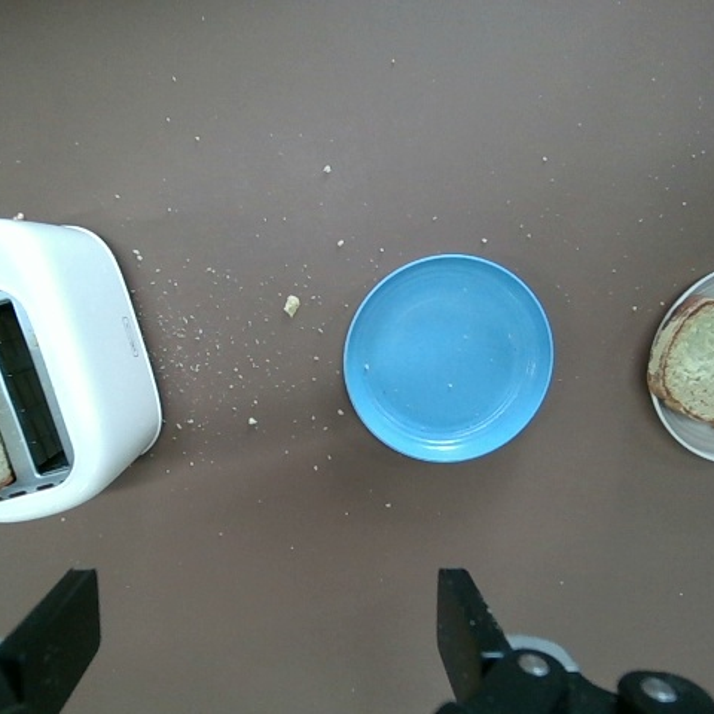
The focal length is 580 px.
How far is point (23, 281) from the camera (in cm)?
39.9
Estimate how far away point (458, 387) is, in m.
0.56
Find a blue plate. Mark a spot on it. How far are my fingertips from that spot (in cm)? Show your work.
Where the fingertips would meet: pixel (270, 581), depth ≈ 16.4 cm
Blue plate: pixel (448, 357), depth ≈ 55.9 cm
Forward = object depth - fingertip depth = 55.9 - 16.4 = 39.5 cm
Right of the fingertips ≈ 14.7 cm
Down from the fingertips ≈ -6.8 cm
Total distance = √(forward² + right² + down²) = √(39.5² + 14.7² + (-6.8)²) = 42.7 cm
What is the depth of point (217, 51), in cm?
52.3
